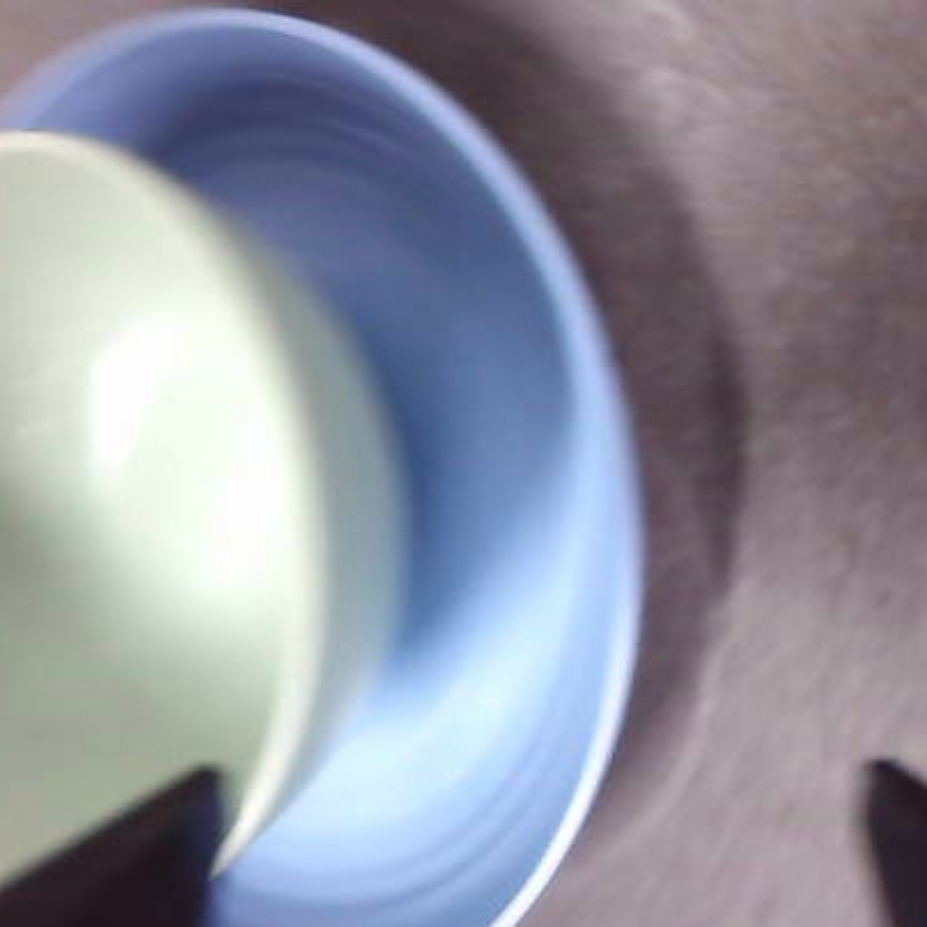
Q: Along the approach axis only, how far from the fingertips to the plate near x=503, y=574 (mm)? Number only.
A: 86
